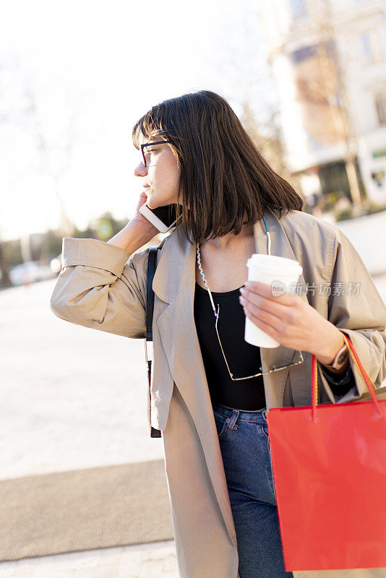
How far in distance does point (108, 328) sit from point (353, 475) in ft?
3.17

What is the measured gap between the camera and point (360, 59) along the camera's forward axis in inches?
1390

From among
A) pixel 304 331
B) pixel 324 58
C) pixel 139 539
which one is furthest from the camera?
pixel 324 58

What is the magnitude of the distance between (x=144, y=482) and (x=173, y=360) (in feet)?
7.80

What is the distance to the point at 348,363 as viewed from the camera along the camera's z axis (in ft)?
5.35

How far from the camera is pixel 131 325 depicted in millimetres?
2088

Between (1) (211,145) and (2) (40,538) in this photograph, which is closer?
(1) (211,145)

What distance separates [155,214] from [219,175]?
1.19ft

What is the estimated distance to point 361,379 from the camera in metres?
1.58

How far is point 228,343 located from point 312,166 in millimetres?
39364

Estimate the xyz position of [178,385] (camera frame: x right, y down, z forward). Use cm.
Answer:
(-5, 30, 183)

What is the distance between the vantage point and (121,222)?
4822 centimetres

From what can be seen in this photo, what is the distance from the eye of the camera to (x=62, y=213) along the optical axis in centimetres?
3703

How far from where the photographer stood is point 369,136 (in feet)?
122

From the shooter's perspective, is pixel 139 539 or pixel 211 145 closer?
pixel 211 145

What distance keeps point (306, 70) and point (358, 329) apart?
3910 centimetres

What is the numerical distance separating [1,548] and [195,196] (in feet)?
8.28

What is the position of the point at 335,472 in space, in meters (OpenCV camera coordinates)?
(0.36, 0.47, 1.49)

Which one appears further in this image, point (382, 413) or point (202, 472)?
point (202, 472)

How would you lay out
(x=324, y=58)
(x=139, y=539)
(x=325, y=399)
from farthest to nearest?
(x=324, y=58), (x=139, y=539), (x=325, y=399)

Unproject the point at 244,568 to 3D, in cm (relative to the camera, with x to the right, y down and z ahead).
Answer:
(16, 88, 183)

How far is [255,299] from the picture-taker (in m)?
1.36

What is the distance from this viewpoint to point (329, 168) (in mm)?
39719
